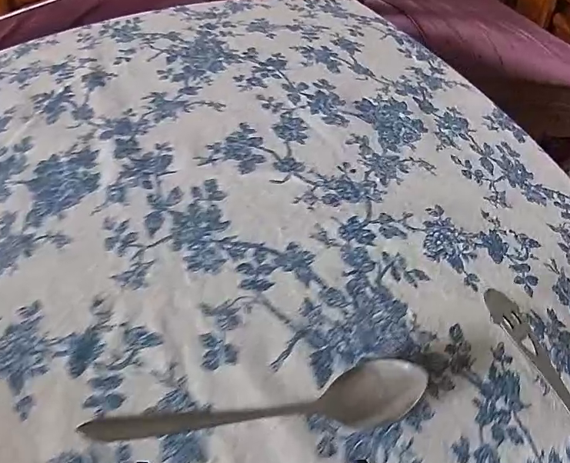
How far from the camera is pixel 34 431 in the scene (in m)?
0.164

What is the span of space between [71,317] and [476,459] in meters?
0.195

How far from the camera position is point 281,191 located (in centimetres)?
27.4

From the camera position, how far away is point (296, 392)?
7.41 inches

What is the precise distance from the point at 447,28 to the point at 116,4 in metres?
0.594

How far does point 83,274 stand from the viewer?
22.3cm

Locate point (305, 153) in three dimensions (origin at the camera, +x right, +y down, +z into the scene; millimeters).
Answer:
(13, -51, 302)

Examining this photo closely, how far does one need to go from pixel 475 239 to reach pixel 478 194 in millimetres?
45

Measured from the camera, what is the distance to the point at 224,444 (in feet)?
0.557

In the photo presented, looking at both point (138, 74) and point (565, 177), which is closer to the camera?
point (565, 177)

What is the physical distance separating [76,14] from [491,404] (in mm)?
914

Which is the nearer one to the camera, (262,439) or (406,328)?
(262,439)

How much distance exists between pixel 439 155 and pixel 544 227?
0.282 ft

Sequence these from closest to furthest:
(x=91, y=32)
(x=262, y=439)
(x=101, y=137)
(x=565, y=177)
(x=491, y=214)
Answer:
(x=262, y=439) → (x=491, y=214) → (x=101, y=137) → (x=565, y=177) → (x=91, y=32)

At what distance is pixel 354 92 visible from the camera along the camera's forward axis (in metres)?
0.366

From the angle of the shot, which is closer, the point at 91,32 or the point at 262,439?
the point at 262,439

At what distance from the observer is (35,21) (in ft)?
2.557

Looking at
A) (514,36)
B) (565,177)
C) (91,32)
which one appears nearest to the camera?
(565,177)

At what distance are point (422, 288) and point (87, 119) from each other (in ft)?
0.840

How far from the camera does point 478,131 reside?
351mm

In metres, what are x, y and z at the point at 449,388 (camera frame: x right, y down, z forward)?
(0.075, 0.067, 0.195)

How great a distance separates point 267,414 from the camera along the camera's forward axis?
180mm

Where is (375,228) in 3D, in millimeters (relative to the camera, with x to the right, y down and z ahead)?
(50, -3, 259)
